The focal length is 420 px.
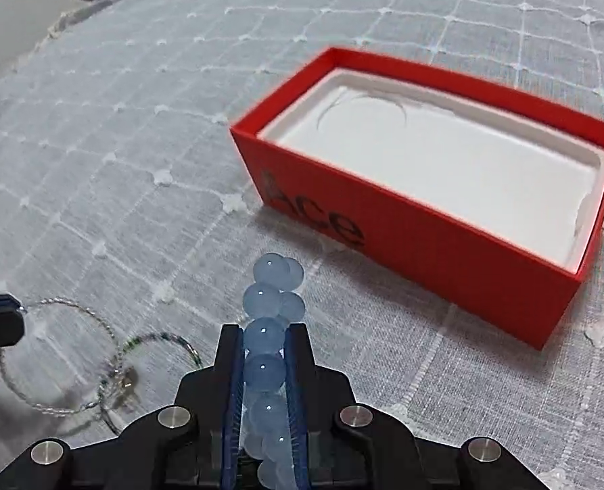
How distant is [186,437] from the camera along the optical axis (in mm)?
73

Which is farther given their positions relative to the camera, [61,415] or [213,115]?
[213,115]

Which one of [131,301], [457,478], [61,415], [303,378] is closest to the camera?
[457,478]

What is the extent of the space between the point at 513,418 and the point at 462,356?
36mm

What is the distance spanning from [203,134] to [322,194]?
0.159 m

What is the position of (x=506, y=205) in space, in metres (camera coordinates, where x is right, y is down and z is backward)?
(0.087, -0.016, -0.163)

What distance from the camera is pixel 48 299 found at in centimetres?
24.2

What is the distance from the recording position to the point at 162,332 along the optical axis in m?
0.206

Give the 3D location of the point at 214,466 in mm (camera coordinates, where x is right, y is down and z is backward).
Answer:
(-15, 41, -69)

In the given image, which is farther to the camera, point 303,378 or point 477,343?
point 477,343

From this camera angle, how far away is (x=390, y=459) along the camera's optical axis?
69mm

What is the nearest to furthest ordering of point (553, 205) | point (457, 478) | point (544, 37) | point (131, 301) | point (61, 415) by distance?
point (457, 478) → point (553, 205) → point (61, 415) → point (131, 301) → point (544, 37)

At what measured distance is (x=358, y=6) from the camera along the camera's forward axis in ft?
1.329

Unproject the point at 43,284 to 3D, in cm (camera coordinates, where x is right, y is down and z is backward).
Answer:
(-18.0, 2.9, -25.2)

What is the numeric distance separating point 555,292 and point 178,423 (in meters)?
0.125

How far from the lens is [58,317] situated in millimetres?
230

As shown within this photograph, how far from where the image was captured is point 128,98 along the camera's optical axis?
15.31 inches

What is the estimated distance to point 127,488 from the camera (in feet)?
0.186

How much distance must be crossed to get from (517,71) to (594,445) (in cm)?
26.8

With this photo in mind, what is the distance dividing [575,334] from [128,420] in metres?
0.213

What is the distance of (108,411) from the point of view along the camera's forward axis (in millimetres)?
183

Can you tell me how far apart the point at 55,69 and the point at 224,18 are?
31.0 cm

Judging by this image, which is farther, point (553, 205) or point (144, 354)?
point (144, 354)
